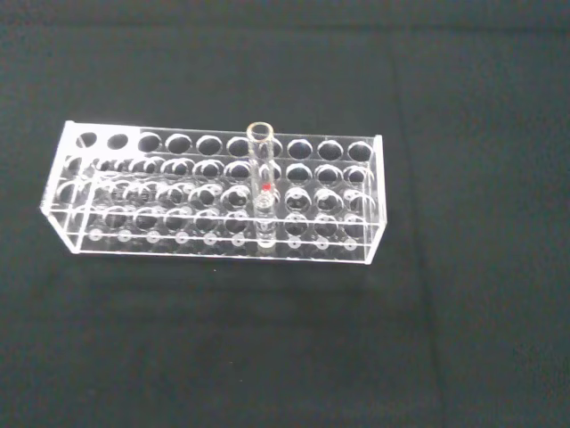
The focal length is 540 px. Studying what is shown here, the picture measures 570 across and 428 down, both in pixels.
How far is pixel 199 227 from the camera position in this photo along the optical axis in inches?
17.48

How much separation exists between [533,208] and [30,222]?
1.448ft

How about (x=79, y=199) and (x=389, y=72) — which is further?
(x=389, y=72)

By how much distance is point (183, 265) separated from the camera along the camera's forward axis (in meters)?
0.453

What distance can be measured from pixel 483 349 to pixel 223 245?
223mm

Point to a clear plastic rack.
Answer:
(218, 199)

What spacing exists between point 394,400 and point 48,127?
393 millimetres

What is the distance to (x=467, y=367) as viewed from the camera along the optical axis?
419mm

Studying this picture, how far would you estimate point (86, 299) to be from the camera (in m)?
0.435

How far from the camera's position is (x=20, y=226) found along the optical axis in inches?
18.36

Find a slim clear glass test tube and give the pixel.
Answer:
(264,183)

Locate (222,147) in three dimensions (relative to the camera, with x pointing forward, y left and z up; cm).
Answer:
(43.6, 5.3, 5.4)

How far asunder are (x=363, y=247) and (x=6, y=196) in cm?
31.4

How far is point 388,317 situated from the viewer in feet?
1.431

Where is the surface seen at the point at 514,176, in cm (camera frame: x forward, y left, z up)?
(51.1, -21.1, 3.6)

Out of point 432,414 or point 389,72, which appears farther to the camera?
point 389,72

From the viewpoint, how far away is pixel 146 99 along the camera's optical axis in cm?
54.1

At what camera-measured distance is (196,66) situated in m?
0.566
